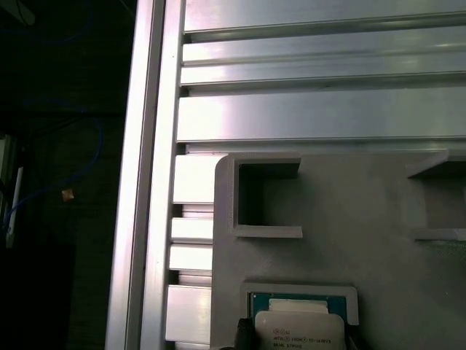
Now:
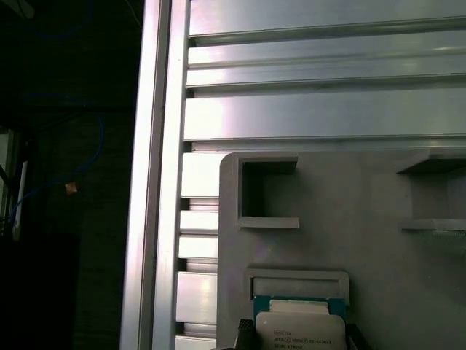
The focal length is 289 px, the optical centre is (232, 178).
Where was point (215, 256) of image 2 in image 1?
[209, 268]
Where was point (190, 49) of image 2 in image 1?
[185, 46]
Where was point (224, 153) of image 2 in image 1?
[220, 155]
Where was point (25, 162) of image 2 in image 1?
[21, 168]
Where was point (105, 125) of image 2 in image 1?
[103, 131]
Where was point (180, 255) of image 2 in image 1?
[171, 266]
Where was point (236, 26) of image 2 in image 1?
[233, 22]
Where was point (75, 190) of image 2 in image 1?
[72, 197]
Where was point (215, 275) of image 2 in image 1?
[209, 289]
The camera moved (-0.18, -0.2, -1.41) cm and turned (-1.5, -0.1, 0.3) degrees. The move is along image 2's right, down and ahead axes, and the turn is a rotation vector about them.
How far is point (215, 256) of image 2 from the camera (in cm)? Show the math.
In image 1: (209, 268)
Lens distortion: small
Without the rotation = (209, 268) rotated by (1.5, 0.1, -0.3) degrees = (210, 260)
Parallax in x = 210 - 215 = -5 px, too small to triangulate
Estimated depth ~ 18.2 cm
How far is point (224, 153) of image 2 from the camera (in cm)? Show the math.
In image 1: (220, 155)
Lens distortion: small
Without the rotation = (220, 155) rotated by (1.5, 0.1, -0.3) degrees = (220, 147)
Parallax in y = 147 - 153 = -6 px, too small to triangulate
Estimated depth ~ 18.9 cm
